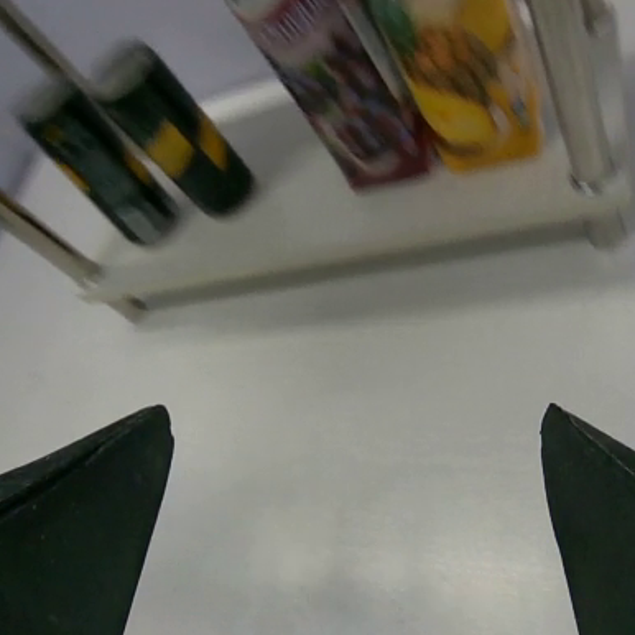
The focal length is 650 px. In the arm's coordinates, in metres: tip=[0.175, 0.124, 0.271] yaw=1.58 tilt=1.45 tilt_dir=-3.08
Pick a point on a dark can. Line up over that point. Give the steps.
Dark can: at (143, 97)
Going straight down, the gripper lands at: (575, 613)
Error right in the image ≈ -0.213 m
Error up in the image ≈ 0.326 m
Image right, in the arm's axes = (cos(yaw), sin(yaw)) = (cos(1.58), sin(1.58)) = (-0.009, 1.000)
Image up, in the arm's axes = (-sin(yaw), cos(yaw)) = (-1.000, -0.009)
Move = error right × image right + error up × image up = -0.213 × (-0.009, 1.000) + 0.326 × (-1.000, -0.009) = (-0.324, -0.216) m
Target = tip + move = (0.175, 0.124) + (-0.324, -0.216) = (-0.149, -0.092) m
Length of the move = √((-0.324)² + (-0.216)²) = 0.389 m
Already lined up (within 0.02 m)? 0.389 ≥ 0.02, so no
